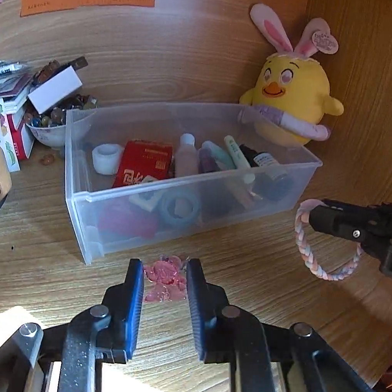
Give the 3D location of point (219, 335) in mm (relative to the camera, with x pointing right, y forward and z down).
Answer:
(9, 71, 47)

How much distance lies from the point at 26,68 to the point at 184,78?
26.6 centimetres

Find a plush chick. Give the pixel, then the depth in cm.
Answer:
(289, 100), 33.9 cm

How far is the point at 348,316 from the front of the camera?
0.180 meters

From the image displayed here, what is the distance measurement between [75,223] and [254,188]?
156mm

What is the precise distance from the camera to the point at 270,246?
23.6 centimetres

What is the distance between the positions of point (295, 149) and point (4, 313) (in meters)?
0.349

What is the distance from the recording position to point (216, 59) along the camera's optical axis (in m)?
0.386

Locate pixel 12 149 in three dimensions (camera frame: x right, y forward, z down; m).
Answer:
(-0.237, 0.237, -0.065)

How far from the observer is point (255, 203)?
0.238 meters

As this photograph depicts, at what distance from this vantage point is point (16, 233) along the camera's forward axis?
187 millimetres

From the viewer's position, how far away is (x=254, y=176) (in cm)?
20.1

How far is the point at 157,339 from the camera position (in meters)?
0.148

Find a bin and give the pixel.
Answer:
(188, 204)

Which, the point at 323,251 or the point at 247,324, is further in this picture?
the point at 323,251

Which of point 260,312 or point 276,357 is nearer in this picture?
point 276,357

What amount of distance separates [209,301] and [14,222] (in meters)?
0.225

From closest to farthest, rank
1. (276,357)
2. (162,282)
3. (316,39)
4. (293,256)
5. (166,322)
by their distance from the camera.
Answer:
(276,357) → (162,282) → (166,322) → (293,256) → (316,39)

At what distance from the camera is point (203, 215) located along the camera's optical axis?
0.697 feet

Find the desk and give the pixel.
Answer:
(19, 277)
